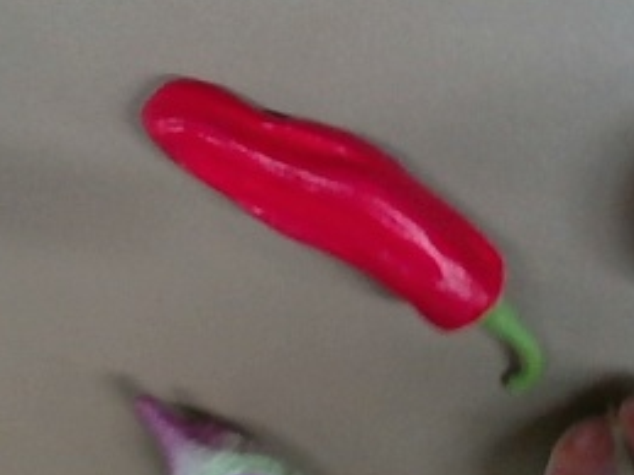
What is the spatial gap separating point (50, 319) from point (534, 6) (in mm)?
208

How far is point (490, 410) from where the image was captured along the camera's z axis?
374mm

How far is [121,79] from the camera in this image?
32.8 cm

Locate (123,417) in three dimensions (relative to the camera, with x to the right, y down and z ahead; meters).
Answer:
(-0.076, 0.070, 0.368)

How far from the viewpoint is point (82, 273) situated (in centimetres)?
34.9

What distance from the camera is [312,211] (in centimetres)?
31.2

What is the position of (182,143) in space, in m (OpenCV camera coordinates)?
(-0.045, -0.031, 0.313)

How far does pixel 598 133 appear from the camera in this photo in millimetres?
343

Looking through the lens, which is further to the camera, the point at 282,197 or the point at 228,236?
the point at 228,236

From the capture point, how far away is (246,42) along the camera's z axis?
32.6 centimetres

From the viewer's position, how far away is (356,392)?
36.9cm

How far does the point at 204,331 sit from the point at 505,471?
0.131 metres

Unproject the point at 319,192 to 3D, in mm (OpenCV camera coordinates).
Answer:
(0, -15, 310)

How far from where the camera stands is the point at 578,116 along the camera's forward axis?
0.340 meters

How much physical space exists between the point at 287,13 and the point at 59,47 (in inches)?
3.16

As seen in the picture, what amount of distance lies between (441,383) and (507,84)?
4.54 inches

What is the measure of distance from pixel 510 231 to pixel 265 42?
0.112 metres

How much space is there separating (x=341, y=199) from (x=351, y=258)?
2.1 centimetres

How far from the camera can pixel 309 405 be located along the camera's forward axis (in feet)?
1.215

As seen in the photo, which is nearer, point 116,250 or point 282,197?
point 282,197
